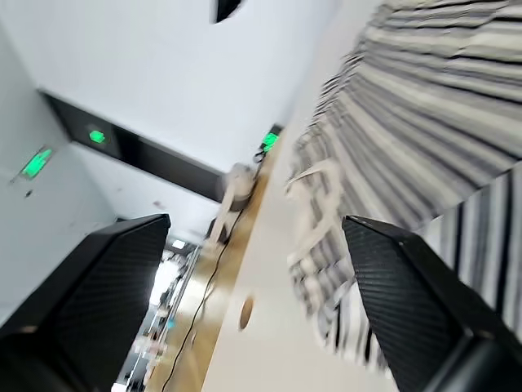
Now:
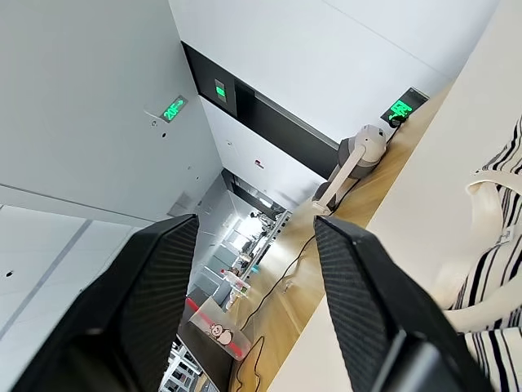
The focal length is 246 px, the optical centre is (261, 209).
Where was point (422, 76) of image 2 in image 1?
[281, 113]
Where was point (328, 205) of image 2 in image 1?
[219, 240]
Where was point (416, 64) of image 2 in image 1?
[274, 104]
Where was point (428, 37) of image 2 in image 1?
[277, 83]
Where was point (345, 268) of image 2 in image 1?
on the gripper
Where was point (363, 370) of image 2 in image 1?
on the gripper
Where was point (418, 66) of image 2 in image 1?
[276, 106]
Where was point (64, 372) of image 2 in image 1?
on the gripper
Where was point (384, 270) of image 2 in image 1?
on the gripper
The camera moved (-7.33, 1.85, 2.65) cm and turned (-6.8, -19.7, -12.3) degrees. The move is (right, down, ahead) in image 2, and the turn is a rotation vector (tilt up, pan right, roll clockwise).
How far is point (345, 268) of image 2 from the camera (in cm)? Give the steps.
In image 1: it moves with the camera, so can't triangulate
Depth ~ 7.3 cm
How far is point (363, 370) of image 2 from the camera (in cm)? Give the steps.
In image 1: it moves with the camera, so can't triangulate
Depth ~ 6.4 cm
